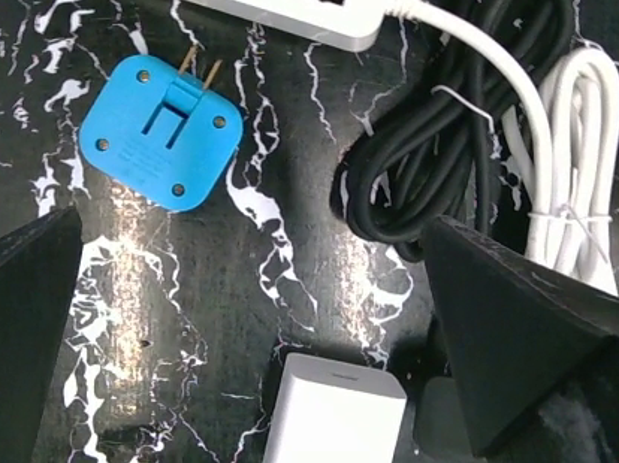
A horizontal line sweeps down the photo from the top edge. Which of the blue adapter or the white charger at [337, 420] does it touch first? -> the blue adapter
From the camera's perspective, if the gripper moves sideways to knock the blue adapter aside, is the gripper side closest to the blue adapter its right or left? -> left
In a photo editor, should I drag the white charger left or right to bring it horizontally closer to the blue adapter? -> left
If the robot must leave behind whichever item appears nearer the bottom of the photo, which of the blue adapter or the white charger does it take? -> the blue adapter
